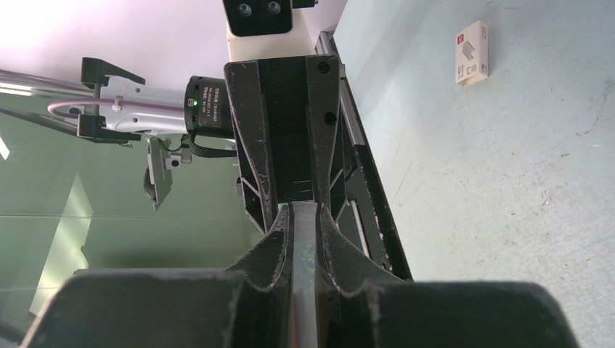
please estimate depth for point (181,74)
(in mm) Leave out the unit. 812
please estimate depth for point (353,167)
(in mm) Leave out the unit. 549
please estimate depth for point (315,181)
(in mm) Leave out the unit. 175
